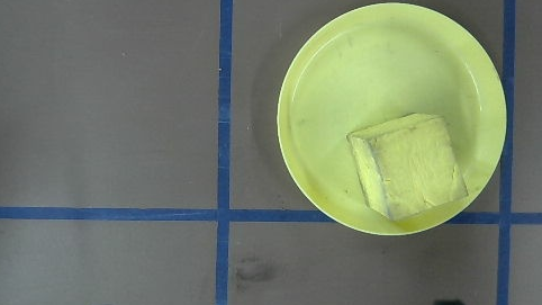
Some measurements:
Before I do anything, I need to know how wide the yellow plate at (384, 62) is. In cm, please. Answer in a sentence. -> From the image, the width of the yellow plate at (384, 62) is estimated at 18.5 cm.
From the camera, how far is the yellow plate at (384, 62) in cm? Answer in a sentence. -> The z-distance from the camera to the yellow plate at (384, 62) is 42.7 cm.
